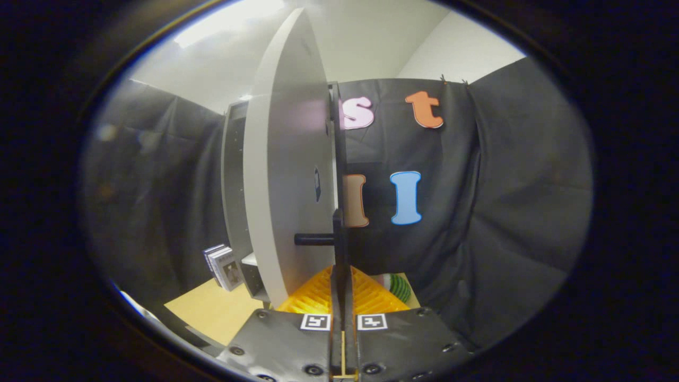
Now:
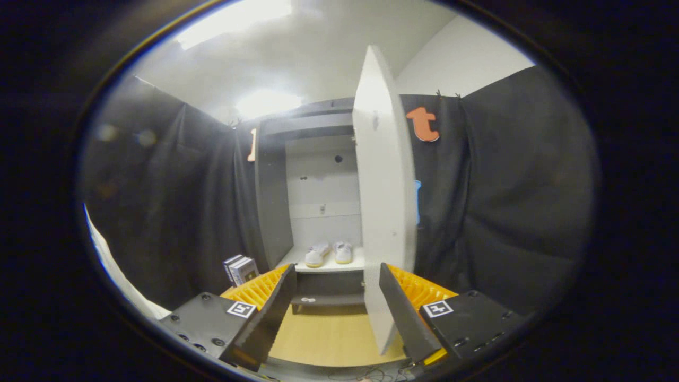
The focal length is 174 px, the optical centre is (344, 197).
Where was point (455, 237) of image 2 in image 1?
[457, 240]
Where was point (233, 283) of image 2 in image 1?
[213, 273]
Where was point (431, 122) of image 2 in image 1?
[433, 107]
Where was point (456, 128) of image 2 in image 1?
[463, 115]
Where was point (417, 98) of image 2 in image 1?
[418, 82]
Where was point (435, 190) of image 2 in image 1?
[437, 184]
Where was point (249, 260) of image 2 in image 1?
[230, 250]
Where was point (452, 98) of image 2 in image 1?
[458, 84]
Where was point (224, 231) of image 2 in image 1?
[211, 220]
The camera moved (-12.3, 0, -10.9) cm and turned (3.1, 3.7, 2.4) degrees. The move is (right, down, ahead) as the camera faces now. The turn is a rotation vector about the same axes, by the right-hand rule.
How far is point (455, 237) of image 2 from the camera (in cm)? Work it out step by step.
In image 1: (457, 240)
Lens distortion: too large to triangulate
Depth ≈ 94.7 cm
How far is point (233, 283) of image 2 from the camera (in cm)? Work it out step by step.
In image 1: (213, 273)
Lens distortion: too large to triangulate
Depth ≈ 66.0 cm
